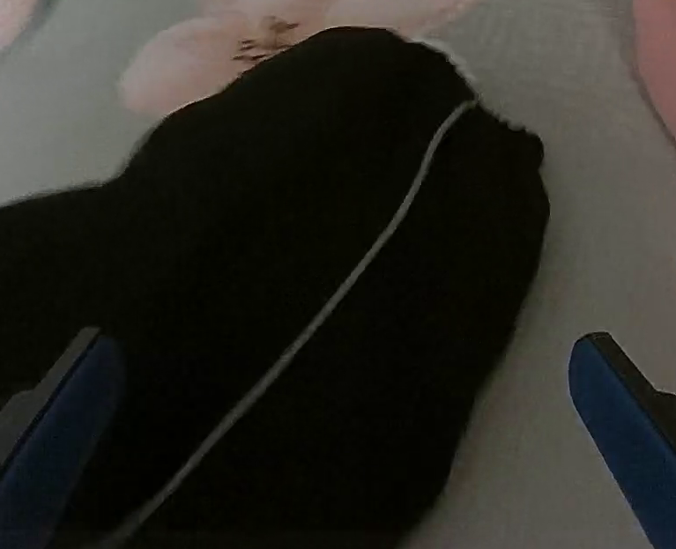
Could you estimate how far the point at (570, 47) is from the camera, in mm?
It's about 235mm away.
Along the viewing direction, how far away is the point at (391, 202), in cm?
18.9cm from the camera.
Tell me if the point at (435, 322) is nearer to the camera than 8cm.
no
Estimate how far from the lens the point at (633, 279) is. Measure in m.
Roughly 0.208m.
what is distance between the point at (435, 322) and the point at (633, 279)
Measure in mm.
It comes to 93mm.
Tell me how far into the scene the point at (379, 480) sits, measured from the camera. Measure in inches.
7.1in.
